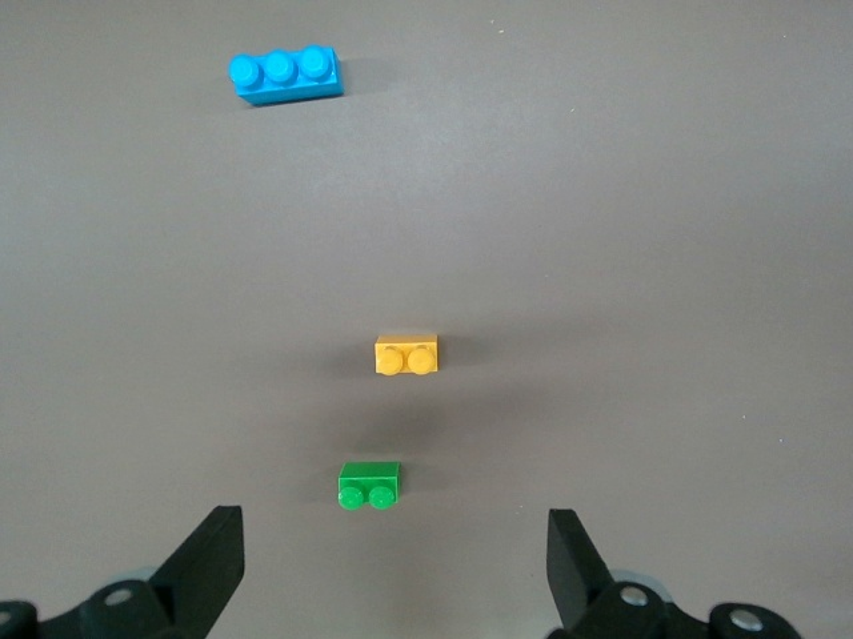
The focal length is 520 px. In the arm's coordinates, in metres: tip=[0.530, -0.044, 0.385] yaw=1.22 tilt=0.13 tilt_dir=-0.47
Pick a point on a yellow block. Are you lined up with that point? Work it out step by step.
Yellow block: at (401, 353)
Where the gripper would land: (426, 304)
Offset right in the image: about -0.024 m
Offset up in the image: about -0.041 m
Image right, in the arm's axes = (cos(yaw), sin(yaw)) = (cos(1.22), sin(1.22)) = (0.344, 0.939)
Image up, in the arm's axes = (-sin(yaw), cos(yaw)) = (-0.939, 0.344)
Move = offset right * image right + offset up * image up = -0.024 * (0.344, 0.939) + (-0.041) * (-0.939, 0.344) = (0.030, -0.037) m
Goal = tip + move = (0.530, -0.044) + (0.030, -0.037) = (0.560, -0.081) m
Length of the move = sqrt(0.030^2 + (-0.037)^2) = 0.048 m
Lined up (within 0.02 m)? 0.048 >= 0.02, so no
